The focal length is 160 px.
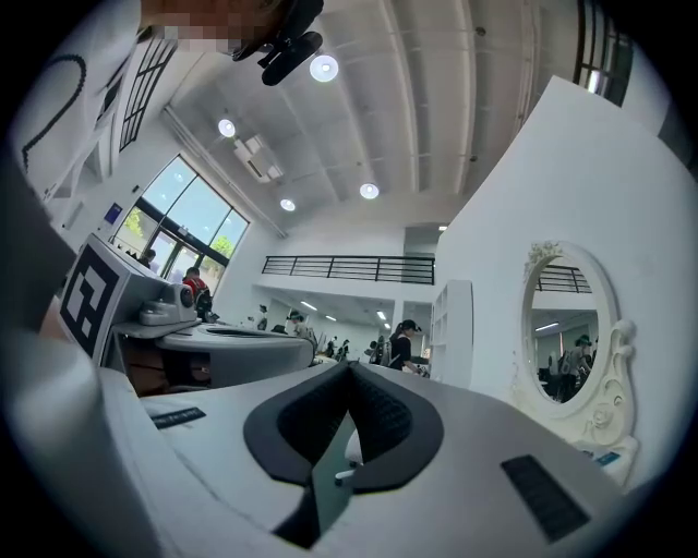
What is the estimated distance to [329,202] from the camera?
5888 mm

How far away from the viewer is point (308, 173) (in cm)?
479.1

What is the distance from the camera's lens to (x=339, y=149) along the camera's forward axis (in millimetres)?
3983

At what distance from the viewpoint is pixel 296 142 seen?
3.851m

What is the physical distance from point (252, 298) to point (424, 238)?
6.284m

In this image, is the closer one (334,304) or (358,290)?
(358,290)

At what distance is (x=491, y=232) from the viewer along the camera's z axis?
1.056 m

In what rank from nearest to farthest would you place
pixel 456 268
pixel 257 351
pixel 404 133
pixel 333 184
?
pixel 257 351 → pixel 456 268 → pixel 404 133 → pixel 333 184

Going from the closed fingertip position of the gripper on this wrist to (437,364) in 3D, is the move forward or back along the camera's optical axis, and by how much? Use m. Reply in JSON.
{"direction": "forward", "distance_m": 1.531}

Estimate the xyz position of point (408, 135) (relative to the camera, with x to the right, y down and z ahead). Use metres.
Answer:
(1.544, -3.746, 3.396)

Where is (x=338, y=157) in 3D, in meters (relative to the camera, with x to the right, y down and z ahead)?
(-0.332, -3.541, 4.203)

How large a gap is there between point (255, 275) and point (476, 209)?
6393mm

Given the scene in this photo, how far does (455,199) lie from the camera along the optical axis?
463.6cm

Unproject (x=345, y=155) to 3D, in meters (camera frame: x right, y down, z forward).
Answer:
(-0.136, -3.541, 4.111)

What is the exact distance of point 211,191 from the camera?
13.184 feet

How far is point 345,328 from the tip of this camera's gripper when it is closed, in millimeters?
6189

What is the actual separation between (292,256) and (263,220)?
200.9cm

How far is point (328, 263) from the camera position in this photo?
5.149 meters

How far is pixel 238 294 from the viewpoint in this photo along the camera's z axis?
4.907m

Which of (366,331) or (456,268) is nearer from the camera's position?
(456,268)

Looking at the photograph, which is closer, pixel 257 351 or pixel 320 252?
pixel 257 351

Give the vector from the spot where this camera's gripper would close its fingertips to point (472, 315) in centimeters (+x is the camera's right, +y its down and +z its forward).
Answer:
(119.8, 31.8, 124.8)

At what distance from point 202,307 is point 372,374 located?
6.763 feet

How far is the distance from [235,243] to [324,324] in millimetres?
4527

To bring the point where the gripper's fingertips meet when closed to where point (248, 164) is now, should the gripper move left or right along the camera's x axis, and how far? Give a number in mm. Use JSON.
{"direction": "left", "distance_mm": 2919}

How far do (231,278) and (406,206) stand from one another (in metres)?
6.262

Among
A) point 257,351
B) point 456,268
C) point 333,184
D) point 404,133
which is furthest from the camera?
point 333,184
